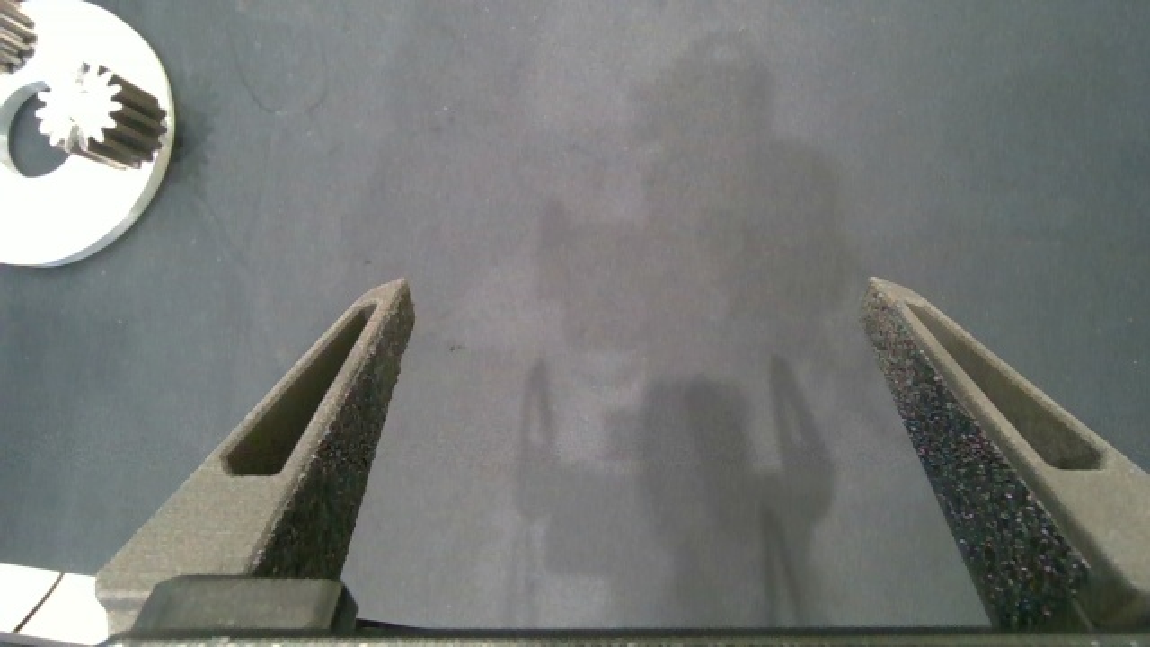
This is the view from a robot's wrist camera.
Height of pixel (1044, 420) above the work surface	15.9 centimeters
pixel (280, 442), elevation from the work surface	17.2 centimeters
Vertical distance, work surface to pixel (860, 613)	0.0 centimeters
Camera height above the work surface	25.4 centimeters
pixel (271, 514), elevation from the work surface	18.6 centimeters
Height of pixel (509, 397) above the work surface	0.0 centimeters
